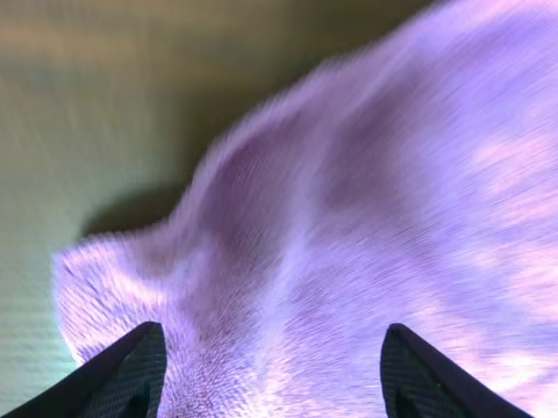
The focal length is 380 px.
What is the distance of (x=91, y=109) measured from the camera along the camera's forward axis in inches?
4.75

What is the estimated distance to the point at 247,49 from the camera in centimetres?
12.4

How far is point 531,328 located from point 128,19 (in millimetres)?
189

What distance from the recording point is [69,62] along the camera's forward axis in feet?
0.386

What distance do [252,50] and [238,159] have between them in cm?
3.7

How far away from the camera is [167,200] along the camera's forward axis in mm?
128

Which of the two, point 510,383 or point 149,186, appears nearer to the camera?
point 149,186

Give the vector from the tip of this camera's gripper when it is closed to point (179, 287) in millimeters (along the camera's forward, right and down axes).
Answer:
(31, -30, -7)

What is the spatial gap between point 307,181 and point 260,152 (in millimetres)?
19

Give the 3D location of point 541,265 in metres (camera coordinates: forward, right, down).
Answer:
(0.150, 0.104, 0.022)

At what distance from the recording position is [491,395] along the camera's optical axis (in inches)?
2.41

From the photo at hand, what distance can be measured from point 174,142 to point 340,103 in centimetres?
5.7

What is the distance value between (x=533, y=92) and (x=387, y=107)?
0.184ft

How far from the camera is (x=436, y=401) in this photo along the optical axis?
0.066 m

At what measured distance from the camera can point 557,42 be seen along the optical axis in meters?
0.137

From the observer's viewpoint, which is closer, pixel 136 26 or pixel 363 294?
pixel 136 26

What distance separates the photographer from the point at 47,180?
12.2 centimetres

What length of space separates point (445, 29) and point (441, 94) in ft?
0.071

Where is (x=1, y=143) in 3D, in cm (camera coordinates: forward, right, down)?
(11.9, -8.9, -2.1)

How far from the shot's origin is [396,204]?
0.139 metres

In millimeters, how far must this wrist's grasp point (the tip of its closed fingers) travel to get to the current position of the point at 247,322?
36

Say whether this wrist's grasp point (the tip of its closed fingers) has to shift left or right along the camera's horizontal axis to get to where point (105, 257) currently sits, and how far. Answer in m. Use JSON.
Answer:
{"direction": "left", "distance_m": 0.054}

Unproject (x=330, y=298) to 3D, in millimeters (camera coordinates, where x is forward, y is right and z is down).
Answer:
(137, 19, 33)

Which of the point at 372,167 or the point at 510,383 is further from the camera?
the point at 510,383

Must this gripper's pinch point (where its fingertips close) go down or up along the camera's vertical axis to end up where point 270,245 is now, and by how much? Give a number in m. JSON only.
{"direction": "up", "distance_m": 0.022}
